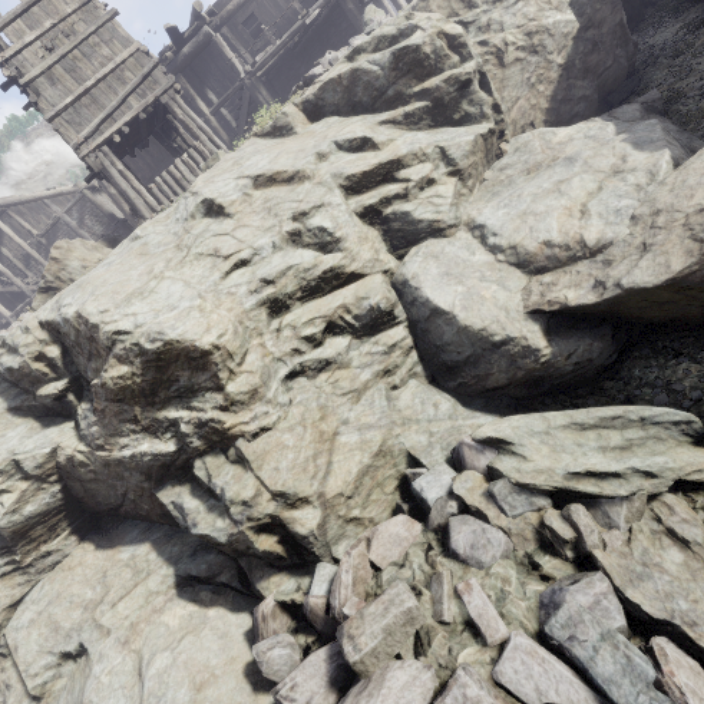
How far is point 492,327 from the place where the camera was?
7.38m

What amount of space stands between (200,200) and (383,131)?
4471 millimetres

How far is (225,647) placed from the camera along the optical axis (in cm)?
694

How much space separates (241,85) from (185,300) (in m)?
16.3

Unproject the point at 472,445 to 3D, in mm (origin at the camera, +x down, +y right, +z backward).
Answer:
(1336, 1696, -6675)

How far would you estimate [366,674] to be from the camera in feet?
16.7

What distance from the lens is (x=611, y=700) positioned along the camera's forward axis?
423cm

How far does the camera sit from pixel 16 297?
104 feet

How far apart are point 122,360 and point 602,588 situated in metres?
6.85

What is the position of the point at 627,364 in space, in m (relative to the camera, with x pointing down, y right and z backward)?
(0.21, 4.22, -7.41)

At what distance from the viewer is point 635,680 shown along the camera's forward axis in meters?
4.19

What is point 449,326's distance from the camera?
7785mm

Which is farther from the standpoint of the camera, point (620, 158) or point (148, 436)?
point (620, 158)

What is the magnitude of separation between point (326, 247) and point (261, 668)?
656 centimetres

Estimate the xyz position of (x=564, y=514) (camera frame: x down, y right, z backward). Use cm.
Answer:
(191, 248, -558)

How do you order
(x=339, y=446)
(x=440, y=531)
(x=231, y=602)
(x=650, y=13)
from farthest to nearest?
(x=650, y=13) > (x=231, y=602) > (x=339, y=446) > (x=440, y=531)

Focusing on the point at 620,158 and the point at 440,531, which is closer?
the point at 440,531

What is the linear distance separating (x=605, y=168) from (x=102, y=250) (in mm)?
13600

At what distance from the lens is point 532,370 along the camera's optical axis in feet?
23.9

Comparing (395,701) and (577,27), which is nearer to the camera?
(395,701)

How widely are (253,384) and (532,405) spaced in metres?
4.60

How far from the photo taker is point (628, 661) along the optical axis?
4.28m

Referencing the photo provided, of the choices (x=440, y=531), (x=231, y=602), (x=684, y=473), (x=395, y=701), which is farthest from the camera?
(x=231, y=602)
